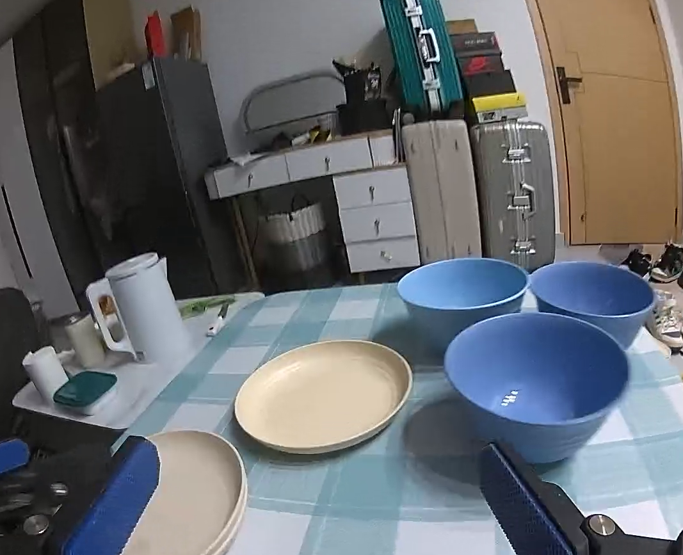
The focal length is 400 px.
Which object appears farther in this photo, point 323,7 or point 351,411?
point 323,7

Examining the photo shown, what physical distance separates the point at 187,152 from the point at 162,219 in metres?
0.395

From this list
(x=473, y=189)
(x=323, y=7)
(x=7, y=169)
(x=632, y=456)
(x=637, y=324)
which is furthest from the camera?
(x=7, y=169)

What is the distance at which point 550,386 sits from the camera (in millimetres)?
350

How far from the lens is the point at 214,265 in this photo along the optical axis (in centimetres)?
206.7

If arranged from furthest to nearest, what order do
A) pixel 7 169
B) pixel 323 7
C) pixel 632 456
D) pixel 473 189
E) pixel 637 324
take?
pixel 7 169 > pixel 323 7 > pixel 473 189 > pixel 637 324 > pixel 632 456

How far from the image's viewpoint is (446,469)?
0.311 m

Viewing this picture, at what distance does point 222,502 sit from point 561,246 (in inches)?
91.59

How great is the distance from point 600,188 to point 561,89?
2.012 feet

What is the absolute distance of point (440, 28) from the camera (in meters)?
1.464

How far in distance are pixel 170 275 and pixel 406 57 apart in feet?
5.563

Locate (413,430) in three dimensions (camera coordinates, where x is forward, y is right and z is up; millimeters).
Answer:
(368, 74, -151)

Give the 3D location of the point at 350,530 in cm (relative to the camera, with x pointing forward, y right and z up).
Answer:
(26.6, 1.0, -19.9)

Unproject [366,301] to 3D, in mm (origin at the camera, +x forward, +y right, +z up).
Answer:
(690, 44, -41)

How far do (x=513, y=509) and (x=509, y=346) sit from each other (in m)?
0.312

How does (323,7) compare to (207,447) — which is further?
(323,7)

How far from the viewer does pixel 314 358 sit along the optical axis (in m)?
0.508

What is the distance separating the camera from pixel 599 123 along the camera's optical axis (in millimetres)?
1797

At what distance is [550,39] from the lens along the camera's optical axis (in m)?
1.685

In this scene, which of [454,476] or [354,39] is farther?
[354,39]

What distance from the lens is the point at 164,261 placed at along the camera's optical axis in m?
0.849

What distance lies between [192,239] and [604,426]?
2.021 metres

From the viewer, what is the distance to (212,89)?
2174 millimetres
